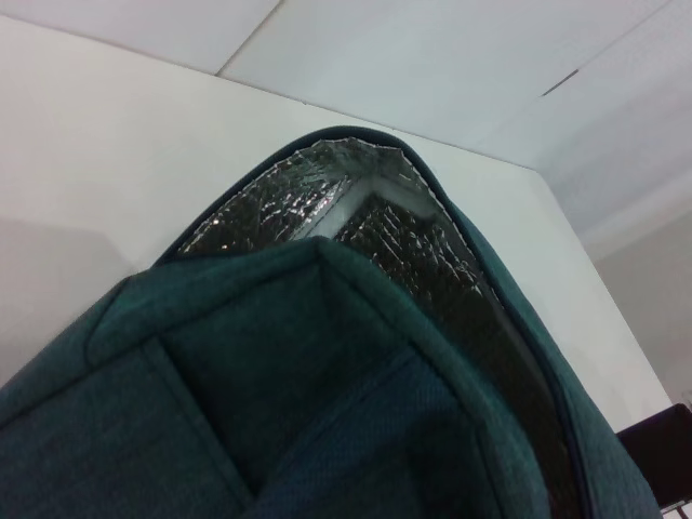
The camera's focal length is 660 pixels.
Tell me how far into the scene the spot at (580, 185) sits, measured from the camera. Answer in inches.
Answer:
The spot at (580, 185) sits about 42.5 in away.
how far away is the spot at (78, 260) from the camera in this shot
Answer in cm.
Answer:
32.9 cm from the camera.
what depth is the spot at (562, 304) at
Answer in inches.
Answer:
30.3 in from the camera.
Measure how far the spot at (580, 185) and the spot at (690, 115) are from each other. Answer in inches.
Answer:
Straight line: 7.4 in.
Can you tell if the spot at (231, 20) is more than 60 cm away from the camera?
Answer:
No
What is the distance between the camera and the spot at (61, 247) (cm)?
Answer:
That's 32.5 cm.
